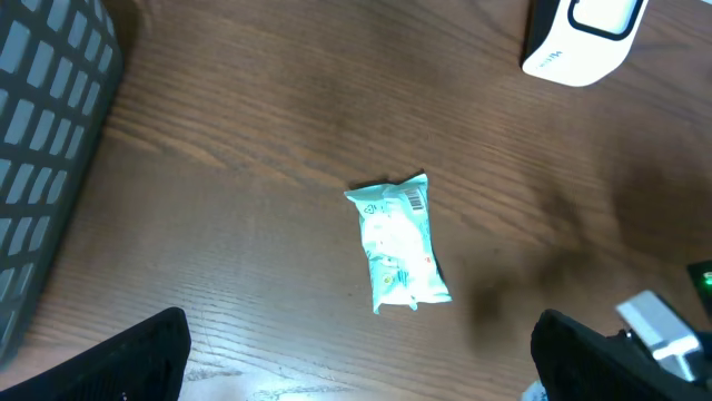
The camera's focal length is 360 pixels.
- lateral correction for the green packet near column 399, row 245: right
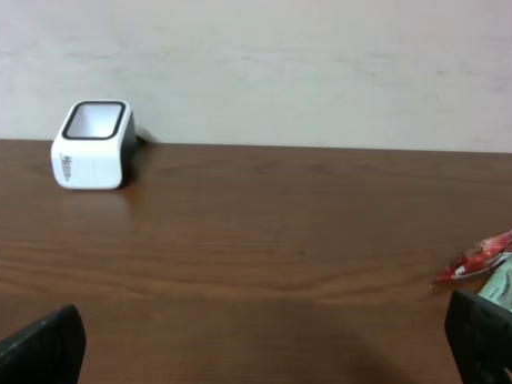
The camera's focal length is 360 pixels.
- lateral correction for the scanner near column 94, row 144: left
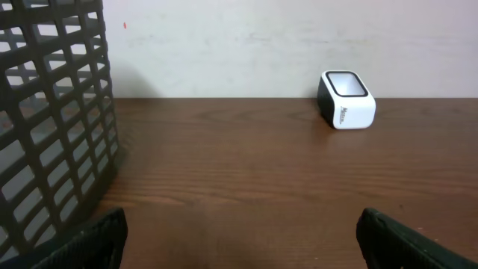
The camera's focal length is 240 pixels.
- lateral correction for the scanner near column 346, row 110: right
